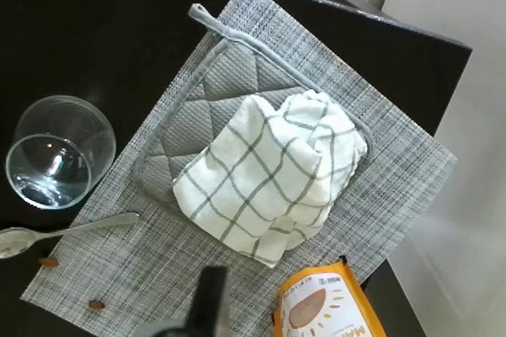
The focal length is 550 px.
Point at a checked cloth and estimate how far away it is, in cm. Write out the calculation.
Position in the image: (270, 174)
Opposite edges: (216, 238), (337, 103)
Size in the image = √((337 − 216)² + (238 − 103)²) = 181 px
Real size ≈ 18.5 cm
Distance = focal length × real size ÷ size in the image = 550 × 18.5 ÷ 181 = 56.2 cm
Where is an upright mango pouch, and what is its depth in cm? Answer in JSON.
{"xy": [336, 336], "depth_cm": 58.0}
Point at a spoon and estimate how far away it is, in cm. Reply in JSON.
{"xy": [16, 242], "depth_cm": 61.1}
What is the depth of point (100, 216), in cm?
61.6
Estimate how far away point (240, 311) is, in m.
0.695
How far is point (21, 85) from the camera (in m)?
0.538
